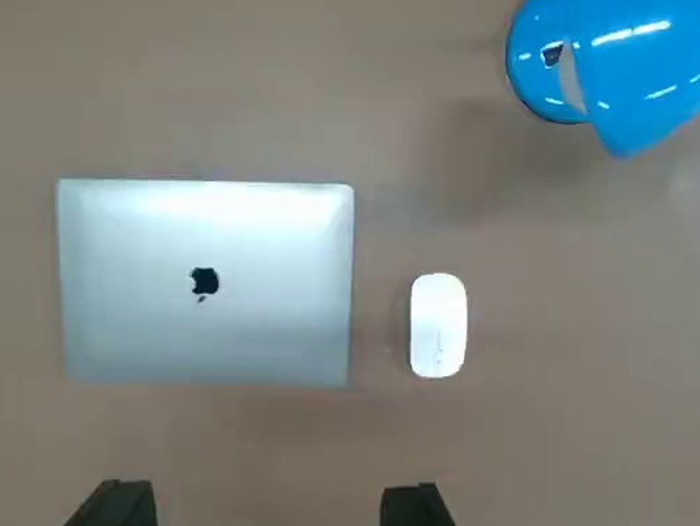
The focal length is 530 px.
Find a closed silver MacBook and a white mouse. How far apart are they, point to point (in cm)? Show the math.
Closed silver MacBook: at (206, 282), depth ≈ 55.8 cm
White mouse: at (437, 326), depth ≈ 55.8 cm
Gap in the image plane ≈ 24.6 cm
Depth gap = 55.8 - 55.8 = 0.0 cm
Total distance = √(gap in the image plane² + depth gap²) = √(24.6² + 0.0²) = 24.6 cm
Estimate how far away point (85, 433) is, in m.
0.590
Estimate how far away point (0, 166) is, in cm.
54.4
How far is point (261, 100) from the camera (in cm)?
53.5
